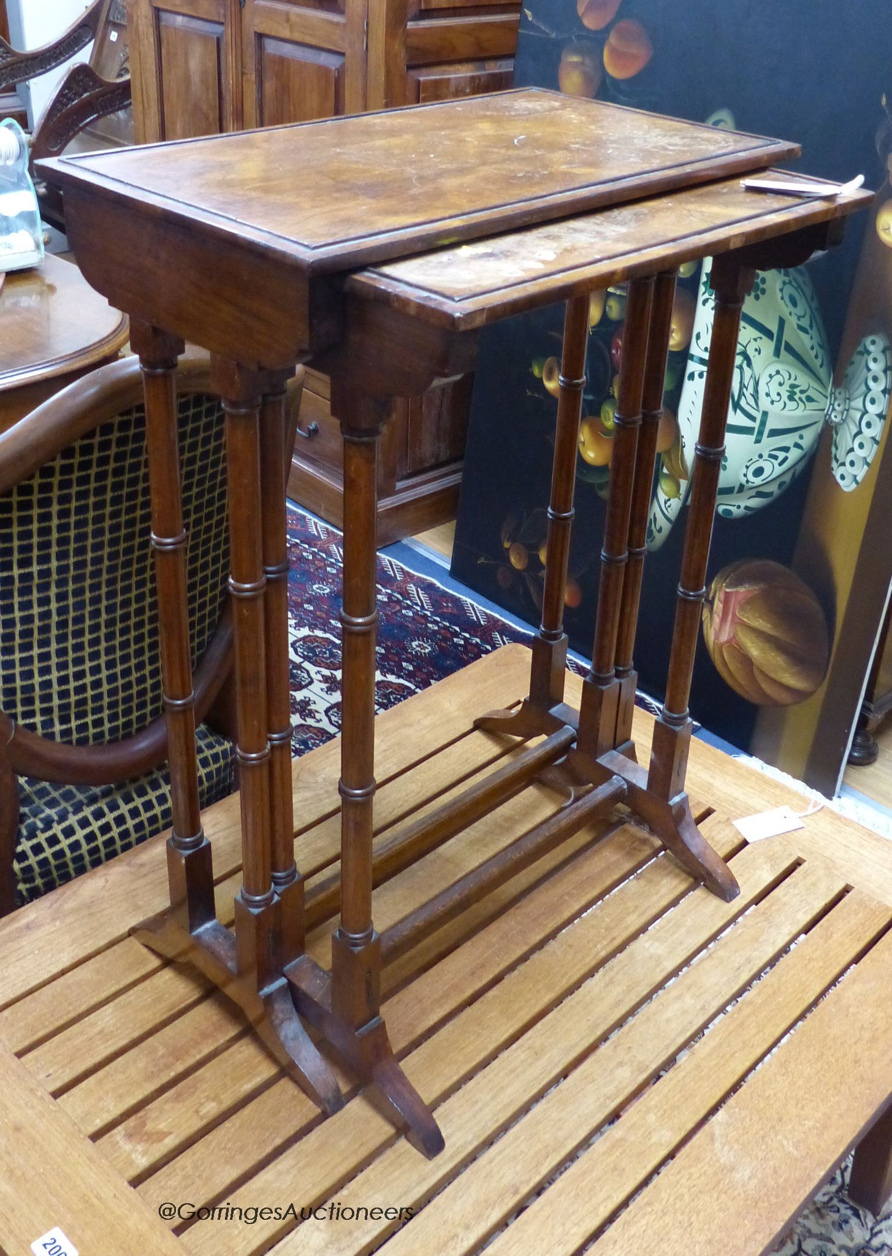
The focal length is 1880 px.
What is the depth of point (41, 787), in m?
1.506
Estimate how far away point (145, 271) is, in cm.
121.1
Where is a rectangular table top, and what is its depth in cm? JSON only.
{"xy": [416, 176], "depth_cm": 124.6}
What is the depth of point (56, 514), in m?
1.352
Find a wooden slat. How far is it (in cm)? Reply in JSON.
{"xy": [402, 1006], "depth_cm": 139.9}
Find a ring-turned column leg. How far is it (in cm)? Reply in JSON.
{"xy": [354, 788], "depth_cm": 125.3}
